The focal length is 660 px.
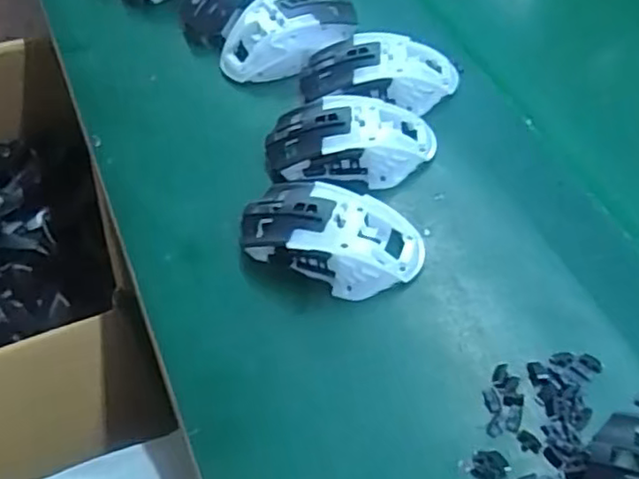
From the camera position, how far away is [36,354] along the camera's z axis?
519 millimetres

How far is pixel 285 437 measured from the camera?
37.0 cm

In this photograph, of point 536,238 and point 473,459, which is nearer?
point 473,459

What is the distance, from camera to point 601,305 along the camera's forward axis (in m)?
0.389

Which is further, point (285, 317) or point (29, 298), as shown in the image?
point (29, 298)

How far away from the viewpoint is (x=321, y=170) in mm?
453

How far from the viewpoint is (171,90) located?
53.3 cm

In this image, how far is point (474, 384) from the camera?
370 millimetres

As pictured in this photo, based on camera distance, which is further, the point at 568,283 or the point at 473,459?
the point at 568,283

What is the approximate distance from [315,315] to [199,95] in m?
0.222

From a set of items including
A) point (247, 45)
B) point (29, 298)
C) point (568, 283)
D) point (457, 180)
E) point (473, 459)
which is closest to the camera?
point (473, 459)

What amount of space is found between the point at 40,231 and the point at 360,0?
43.2 centimetres

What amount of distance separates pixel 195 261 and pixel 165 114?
14.8 centimetres

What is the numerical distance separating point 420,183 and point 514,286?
0.328 feet

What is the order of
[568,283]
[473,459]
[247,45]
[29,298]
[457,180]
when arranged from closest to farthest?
[473,459]
[568,283]
[457,180]
[247,45]
[29,298]

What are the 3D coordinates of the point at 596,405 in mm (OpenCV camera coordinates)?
(151, 90, 356)

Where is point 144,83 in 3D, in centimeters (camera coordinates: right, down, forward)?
(-14.2, -12.7, 53.8)

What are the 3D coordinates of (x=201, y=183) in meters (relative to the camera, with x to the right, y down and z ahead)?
(-0.085, -0.041, 0.477)

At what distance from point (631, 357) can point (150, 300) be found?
0.291 m

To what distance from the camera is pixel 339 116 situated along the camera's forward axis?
44.5 centimetres

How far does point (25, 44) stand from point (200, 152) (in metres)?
0.346

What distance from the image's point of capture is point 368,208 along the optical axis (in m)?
0.413

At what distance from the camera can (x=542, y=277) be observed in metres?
0.403
